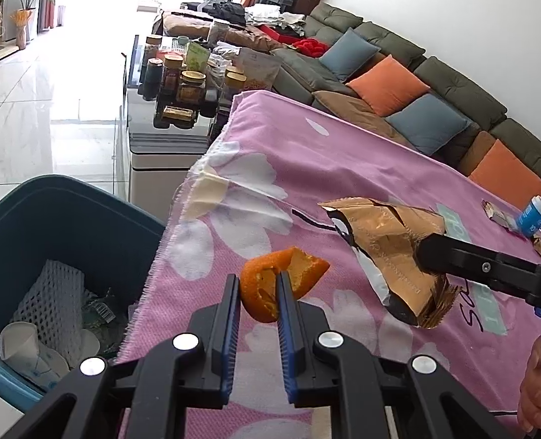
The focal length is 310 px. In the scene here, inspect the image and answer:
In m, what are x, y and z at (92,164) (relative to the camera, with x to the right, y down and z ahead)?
(-0.780, -0.236, 1.172)

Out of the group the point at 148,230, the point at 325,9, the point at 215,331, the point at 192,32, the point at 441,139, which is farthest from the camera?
the point at 325,9

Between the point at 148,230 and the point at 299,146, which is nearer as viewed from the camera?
the point at 148,230

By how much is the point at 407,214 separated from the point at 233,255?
107 mm

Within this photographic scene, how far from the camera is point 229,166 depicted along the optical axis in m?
0.243

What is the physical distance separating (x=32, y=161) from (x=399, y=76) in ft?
6.759

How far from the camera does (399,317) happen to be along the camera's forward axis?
0.149 meters

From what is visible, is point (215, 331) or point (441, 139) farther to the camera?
point (441, 139)

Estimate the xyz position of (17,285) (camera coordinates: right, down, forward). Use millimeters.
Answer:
(-249, 70, 222)

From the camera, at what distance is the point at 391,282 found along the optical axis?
0.151 metres

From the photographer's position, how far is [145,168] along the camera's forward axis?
74.0cm

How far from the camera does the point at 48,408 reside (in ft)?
0.144

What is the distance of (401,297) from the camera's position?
146 millimetres

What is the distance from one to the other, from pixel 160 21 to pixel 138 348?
1.527 m

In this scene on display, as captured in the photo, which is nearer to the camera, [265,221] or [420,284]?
[420,284]

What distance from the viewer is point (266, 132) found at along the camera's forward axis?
293mm

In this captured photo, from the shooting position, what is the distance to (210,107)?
940mm

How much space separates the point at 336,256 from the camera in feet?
0.716

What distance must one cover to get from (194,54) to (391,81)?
127.1 centimetres

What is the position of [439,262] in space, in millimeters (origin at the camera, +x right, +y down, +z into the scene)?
(86, 23, 139)

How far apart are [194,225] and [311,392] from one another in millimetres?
147

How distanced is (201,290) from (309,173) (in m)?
0.151

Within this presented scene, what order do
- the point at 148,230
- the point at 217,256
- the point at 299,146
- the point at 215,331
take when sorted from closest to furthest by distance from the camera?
the point at 215,331
the point at 217,256
the point at 148,230
the point at 299,146
